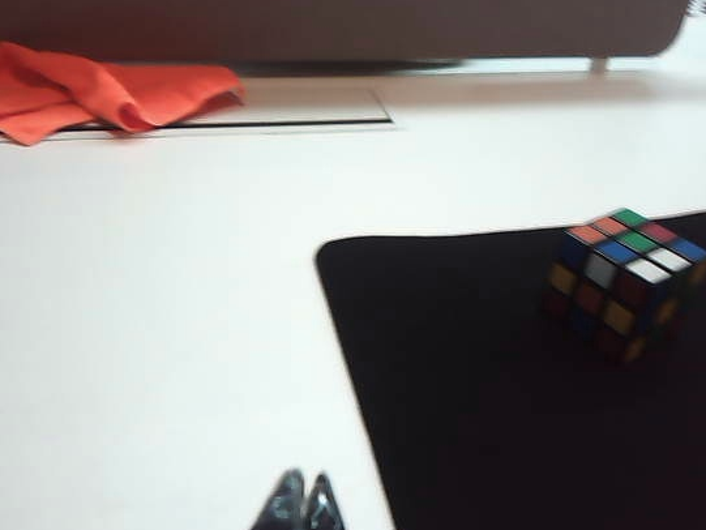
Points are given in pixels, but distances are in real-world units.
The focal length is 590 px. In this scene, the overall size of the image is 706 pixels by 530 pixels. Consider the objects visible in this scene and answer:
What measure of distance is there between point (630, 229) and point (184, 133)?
15.33 inches

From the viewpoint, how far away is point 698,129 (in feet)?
2.058

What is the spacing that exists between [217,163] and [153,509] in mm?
317

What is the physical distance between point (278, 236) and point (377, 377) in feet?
0.488

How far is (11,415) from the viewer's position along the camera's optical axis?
0.284 meters

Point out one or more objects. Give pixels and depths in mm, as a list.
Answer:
- cube [627, 281]: 304 mm

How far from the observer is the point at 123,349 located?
0.322 meters

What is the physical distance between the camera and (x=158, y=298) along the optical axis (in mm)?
358

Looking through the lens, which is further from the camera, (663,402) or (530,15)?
(530,15)

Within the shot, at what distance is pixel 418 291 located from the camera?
0.372 meters

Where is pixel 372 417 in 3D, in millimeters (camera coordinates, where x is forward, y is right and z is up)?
(291, 10, -74)

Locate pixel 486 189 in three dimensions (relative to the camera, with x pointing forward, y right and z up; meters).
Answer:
(0.492, 0.111, 0.063)

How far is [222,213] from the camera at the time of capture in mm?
439

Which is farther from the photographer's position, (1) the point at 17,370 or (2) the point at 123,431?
(1) the point at 17,370

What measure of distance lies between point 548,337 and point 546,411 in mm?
58

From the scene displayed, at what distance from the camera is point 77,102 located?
559 mm

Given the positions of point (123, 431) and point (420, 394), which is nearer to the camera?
point (123, 431)

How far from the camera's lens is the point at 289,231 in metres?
0.424
